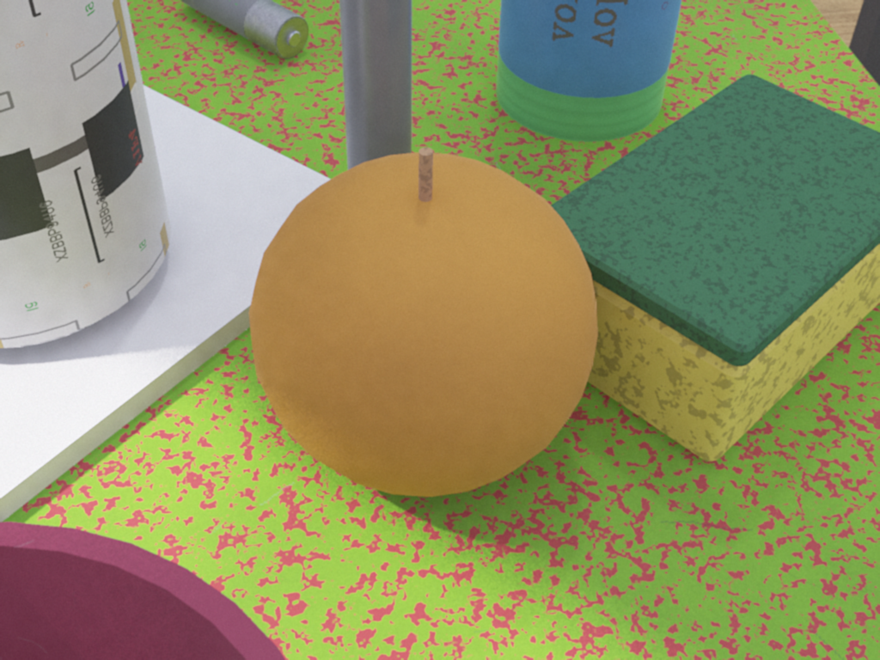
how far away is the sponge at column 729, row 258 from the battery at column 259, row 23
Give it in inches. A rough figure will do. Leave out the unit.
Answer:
7
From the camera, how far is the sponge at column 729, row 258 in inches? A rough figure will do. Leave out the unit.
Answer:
9
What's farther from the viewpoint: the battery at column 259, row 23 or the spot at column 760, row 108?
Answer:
battery at column 259, row 23
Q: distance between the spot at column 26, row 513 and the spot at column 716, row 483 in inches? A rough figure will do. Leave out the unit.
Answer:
6
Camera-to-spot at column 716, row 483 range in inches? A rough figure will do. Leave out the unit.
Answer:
9
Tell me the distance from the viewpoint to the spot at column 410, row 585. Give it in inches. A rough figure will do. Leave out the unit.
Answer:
9
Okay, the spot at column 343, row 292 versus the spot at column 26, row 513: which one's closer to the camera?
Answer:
spot at column 343, row 292
